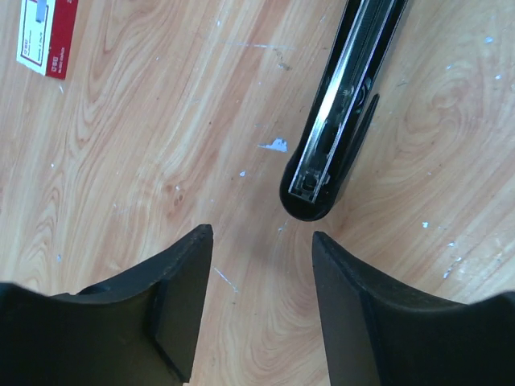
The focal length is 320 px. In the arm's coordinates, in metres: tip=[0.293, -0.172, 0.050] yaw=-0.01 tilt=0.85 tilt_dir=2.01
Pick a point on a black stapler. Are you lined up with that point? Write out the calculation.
Black stapler: at (319, 166)
Where the gripper would land, going straight down: (290, 221)
Offset right in the picture ≈ 0.024 m
Offset up in the picture ≈ 0.033 m
Picture right, in the arm's axes = (cos(yaw), sin(yaw)) = (cos(-0.01), sin(-0.01)) = (1.000, -0.010)
Picture up, in the arm's axes = (-sin(yaw), cos(yaw)) = (0.010, 1.000)
Move = offset right × picture right + offset up × picture up = 0.024 × (1.000, -0.010) + 0.033 × (0.010, 1.000) = (0.024, 0.033) m
Target = tip + move = (0.293, -0.172) + (0.024, 0.033) = (0.317, -0.139) m
Distance to move = √(0.024² + 0.033²) = 0.041 m
Lined up (within 0.02 m)? 0.041 ≥ 0.02, so no
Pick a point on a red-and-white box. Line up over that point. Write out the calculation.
Red-and-white box: at (45, 34)
Where the gripper would land, going straight down: (290, 221)
Offset right in the picture ≈ -0.183 m
Offset up in the picture ≈ 0.122 m
Picture right, in the arm's axes = (cos(yaw), sin(yaw)) = (cos(-0.01), sin(-0.01)) = (1.000, -0.010)
Picture up, in the arm's axes = (-sin(yaw), cos(yaw)) = (0.010, 1.000)
Move = offset right × picture right + offset up × picture up = -0.183 × (1.000, -0.010) + 0.122 × (0.010, 1.000) = (-0.182, 0.124) m
Target = tip + move = (0.293, -0.172) + (-0.182, 0.124) = (0.111, -0.048) m
Distance to move = √((-0.182)² + 0.124²) = 0.220 m
Already lined up (within 0.02 m)? 0.220 ≥ 0.02, so no
